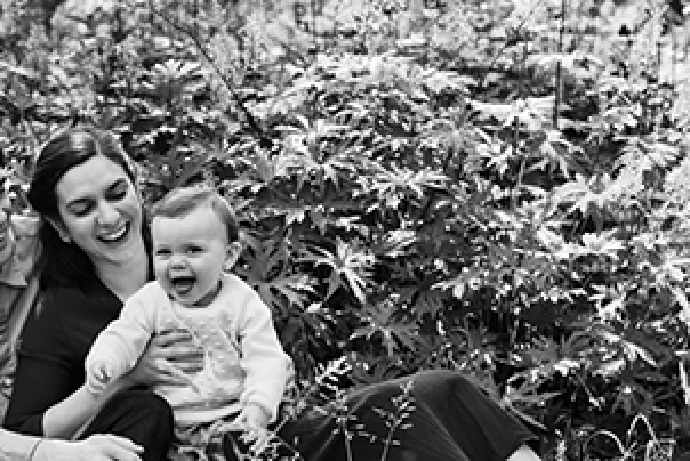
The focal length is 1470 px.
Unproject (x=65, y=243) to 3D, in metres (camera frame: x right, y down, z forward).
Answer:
(-0.61, 0.03, 3.16)

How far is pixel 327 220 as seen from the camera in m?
3.99

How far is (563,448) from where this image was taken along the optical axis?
3856 millimetres

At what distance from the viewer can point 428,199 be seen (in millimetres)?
4124

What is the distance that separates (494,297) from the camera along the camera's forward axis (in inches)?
159

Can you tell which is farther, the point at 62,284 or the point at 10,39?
the point at 10,39

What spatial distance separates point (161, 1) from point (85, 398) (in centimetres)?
258

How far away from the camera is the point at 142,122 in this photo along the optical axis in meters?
4.45

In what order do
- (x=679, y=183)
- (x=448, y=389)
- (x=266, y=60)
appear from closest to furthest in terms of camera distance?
(x=448, y=389), (x=679, y=183), (x=266, y=60)

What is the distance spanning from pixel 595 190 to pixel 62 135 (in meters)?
1.75

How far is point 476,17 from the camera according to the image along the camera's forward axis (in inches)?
192

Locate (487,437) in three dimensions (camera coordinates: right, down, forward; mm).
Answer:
(278, 407, 2934)

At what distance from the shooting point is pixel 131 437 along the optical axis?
2756 mm

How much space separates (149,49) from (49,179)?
1.72 meters

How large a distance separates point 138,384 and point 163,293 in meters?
0.20

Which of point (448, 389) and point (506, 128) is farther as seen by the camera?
point (506, 128)

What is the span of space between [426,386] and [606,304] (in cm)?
128

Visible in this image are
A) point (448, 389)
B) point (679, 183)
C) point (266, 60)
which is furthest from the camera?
point (266, 60)

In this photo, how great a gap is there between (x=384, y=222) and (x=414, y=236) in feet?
0.43

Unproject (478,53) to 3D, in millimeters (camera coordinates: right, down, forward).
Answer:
(409, -550, 4746)

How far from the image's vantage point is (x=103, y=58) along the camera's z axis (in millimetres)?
4672

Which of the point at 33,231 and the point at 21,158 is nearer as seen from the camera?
the point at 33,231

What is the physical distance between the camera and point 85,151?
3.07m
